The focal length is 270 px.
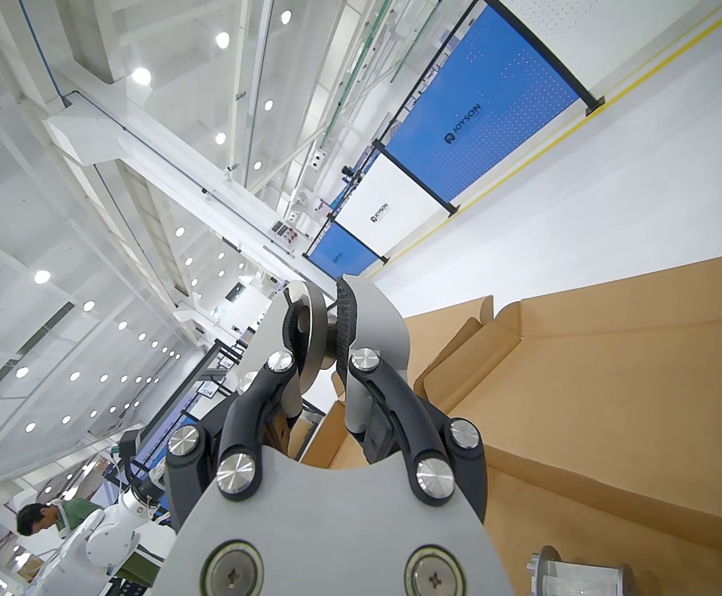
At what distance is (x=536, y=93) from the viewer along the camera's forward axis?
5.870 ft

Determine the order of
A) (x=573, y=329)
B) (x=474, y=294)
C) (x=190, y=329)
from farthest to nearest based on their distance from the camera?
(x=190, y=329), (x=474, y=294), (x=573, y=329)

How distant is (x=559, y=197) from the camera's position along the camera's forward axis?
1479mm

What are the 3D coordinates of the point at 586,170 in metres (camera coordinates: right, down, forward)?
(1.386, -0.721, 1.392)

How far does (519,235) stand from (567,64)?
1231 millimetres

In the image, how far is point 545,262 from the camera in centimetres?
129.2

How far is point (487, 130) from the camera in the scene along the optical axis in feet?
7.107

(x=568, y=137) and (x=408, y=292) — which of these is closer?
(x=568, y=137)

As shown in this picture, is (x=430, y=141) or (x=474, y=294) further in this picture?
(x=430, y=141)

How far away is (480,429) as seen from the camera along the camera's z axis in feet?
0.936

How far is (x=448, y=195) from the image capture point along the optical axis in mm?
2832

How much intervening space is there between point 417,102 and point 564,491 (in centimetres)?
282.3

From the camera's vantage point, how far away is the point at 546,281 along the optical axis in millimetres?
1225

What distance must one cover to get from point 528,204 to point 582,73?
95.1cm

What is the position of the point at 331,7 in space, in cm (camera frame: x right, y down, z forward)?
(-14.4, -477.9, 409.1)

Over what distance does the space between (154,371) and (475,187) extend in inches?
305.73

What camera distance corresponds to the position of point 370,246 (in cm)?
424.2

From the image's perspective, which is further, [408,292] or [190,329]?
[190,329]

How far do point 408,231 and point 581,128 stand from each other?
6.859 feet

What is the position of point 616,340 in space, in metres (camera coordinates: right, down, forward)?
(0.294, 0.044, 0.266)

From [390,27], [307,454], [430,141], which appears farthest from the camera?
[390,27]

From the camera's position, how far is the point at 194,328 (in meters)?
6.358

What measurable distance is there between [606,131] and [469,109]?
1.035 meters
